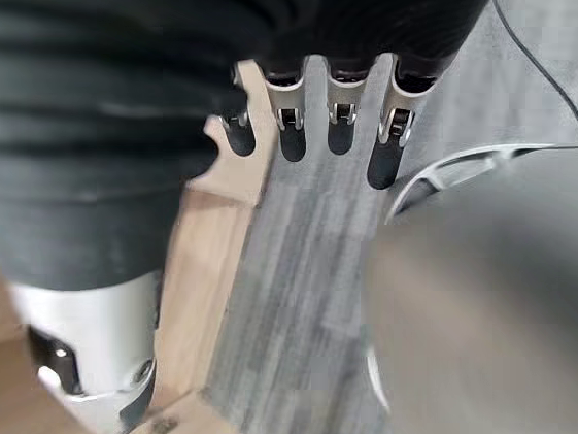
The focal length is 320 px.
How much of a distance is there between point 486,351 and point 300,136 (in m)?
0.126

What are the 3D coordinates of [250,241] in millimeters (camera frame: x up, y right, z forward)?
(-54, -84, 701)

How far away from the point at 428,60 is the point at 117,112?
3.05 inches

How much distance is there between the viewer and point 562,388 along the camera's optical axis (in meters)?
0.096

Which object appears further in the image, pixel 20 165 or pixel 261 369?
pixel 261 369

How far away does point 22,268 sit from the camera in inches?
2.32

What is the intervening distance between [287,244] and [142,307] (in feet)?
2.002

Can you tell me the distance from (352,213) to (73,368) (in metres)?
0.598

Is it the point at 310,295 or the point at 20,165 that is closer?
the point at 20,165

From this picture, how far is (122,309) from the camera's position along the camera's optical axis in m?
0.064

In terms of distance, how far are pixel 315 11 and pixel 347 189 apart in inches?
23.08

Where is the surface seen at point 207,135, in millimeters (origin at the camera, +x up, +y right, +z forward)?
(17, -17, 67)

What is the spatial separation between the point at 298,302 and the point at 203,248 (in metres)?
0.224

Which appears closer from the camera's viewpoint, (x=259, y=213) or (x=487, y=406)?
(x=487, y=406)

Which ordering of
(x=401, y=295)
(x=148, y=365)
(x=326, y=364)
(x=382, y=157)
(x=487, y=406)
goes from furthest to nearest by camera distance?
(x=326, y=364)
(x=382, y=157)
(x=401, y=295)
(x=487, y=406)
(x=148, y=365)

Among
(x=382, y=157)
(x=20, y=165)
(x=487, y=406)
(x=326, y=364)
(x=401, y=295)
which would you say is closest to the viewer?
(x=20, y=165)

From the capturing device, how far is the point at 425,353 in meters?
0.132

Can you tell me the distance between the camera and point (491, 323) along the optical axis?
0.116 m

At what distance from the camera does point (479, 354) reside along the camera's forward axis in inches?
4.54

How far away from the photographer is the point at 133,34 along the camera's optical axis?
4.7cm

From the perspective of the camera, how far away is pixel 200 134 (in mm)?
64

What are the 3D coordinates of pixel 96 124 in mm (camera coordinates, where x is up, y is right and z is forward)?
(14, -29, 48)

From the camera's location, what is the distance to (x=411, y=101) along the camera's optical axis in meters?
0.135
